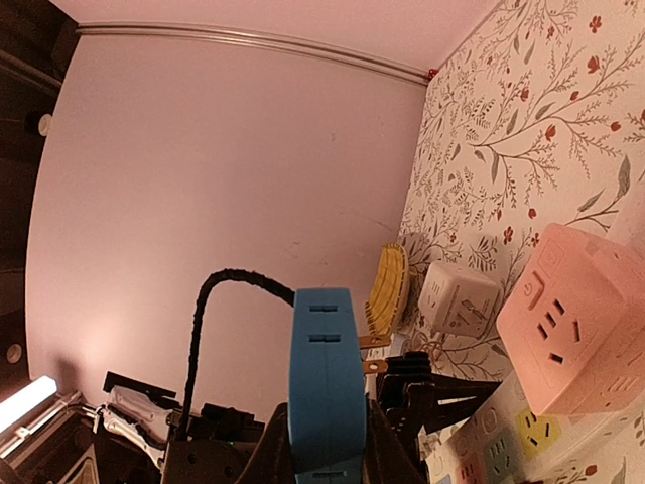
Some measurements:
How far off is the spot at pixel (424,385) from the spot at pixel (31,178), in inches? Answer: Approx. 108 inches.
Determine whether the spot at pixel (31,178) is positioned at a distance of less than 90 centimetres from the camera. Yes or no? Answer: No.
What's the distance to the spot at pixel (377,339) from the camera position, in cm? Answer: Approx. 55 centimetres.
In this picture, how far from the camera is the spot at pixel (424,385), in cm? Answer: Approx. 14 centimetres.
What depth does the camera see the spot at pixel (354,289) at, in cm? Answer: Approx. 76 centimetres.
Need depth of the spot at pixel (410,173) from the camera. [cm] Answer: Approx. 75 centimetres.
